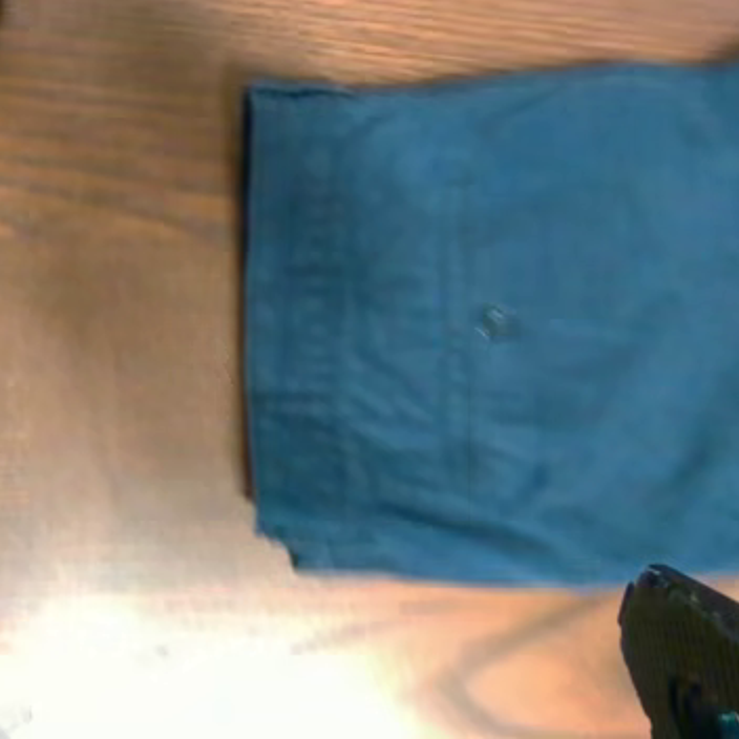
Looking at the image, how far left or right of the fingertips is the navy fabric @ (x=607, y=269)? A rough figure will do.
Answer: That's 0.16 meters right.
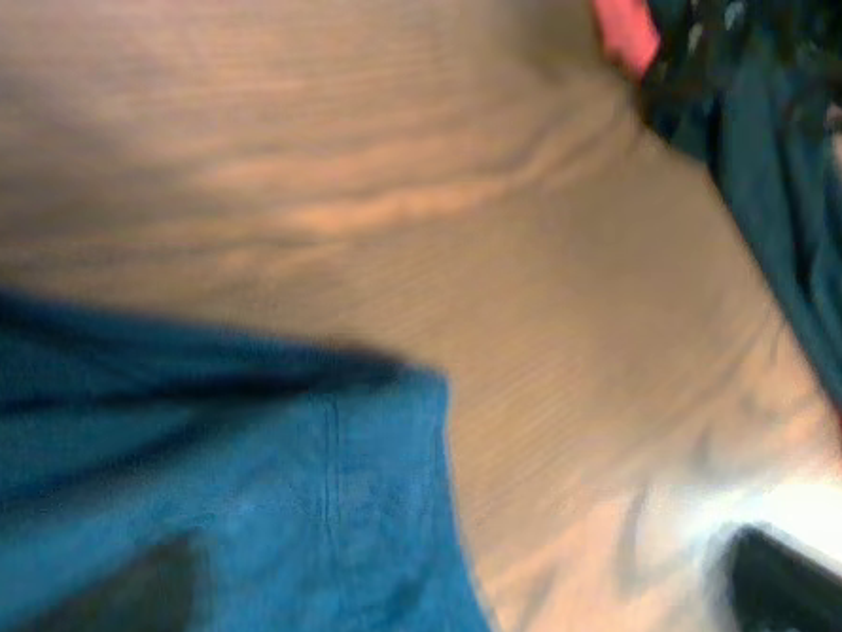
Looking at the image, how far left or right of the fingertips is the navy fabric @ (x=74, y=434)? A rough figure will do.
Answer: That's 0.13 meters left.
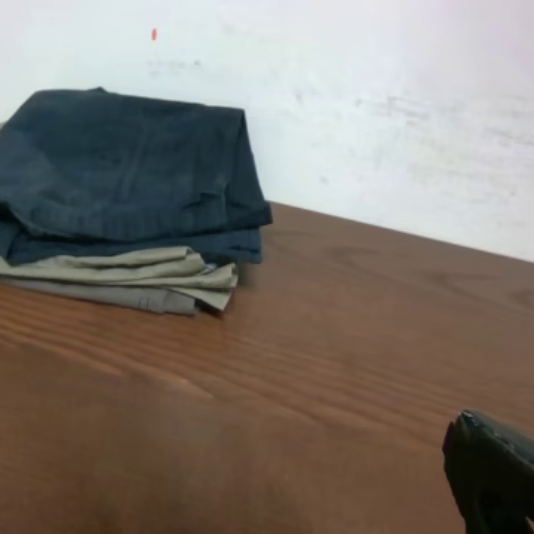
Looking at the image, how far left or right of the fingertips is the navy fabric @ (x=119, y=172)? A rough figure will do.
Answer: That's 0.09 meters left.
